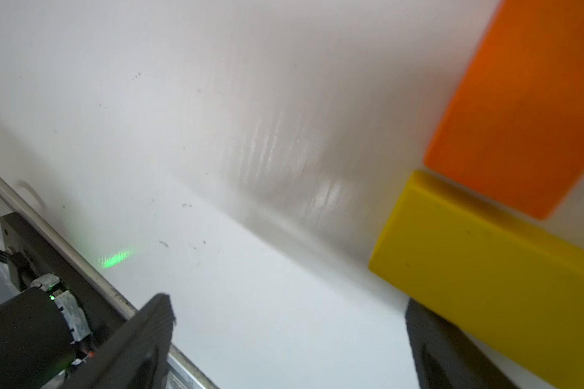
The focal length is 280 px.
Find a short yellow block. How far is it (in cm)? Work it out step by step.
Position in the image: (573, 317)
Edge pixels: (493, 347), (560, 239)
Apparent size = sqrt((560 - 493)^2 + (347 - 239)^2) = 127 px
Physical size ≈ 3.1 cm
Distance = focal length * physical size / apparent size = 280 * 3.1 / 127 = 6.8 cm
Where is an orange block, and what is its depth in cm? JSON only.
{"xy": [578, 46], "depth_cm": 5.5}
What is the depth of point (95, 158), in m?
0.153
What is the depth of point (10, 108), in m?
0.184
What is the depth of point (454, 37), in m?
0.067
